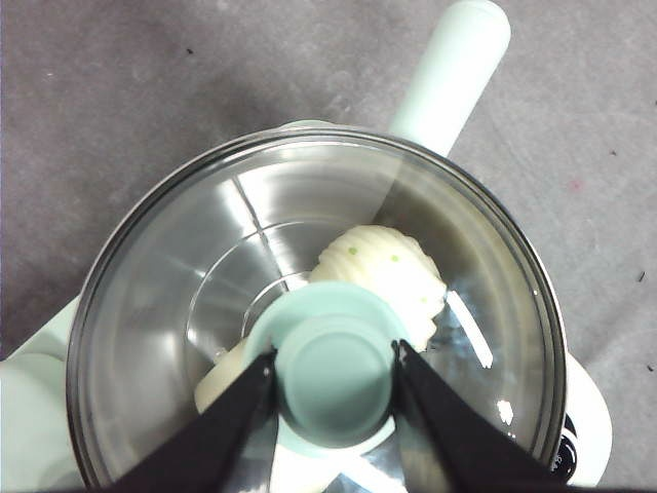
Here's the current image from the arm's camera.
Q: What's the camera's distance to the knob near [333, 367]? Tell me briefly.
A: It's about 10.6 cm away.
Q: How far away does the spot at pixel [487, 305] sit from the point where this was shot? Tell me briefly.
A: Around 16.5 cm.
Q: Can you estimate how far the spot at pixel [8, 444] is from the ridged bun near [386, 263]? Tell me briefly.
A: Just about 17.1 cm.
Q: Which is further into the scene, the ridged bun near [386, 263] or the spot at pixel [151, 265]? Tell me briefly.
A: The ridged bun near [386, 263] is the farther one.
Q: Depth estimate for the spot at pixel [578, 390], please. Tell me briefly.
A: That's 24.9 cm.
Q: Find the distance between the spot at pixel [315, 193] and the camera. Tell me briefly.
A: Roughly 17.3 cm from the viewpoint.
Q: Say which is more distant from the camera: the spot at pixel [8, 444] or the spot at pixel [40, 215]. Tell me briefly.
A: That's the spot at pixel [40, 215].
Q: the camera and the spot at pixel [188, 221] less than 7.2 cm apart?
A: no
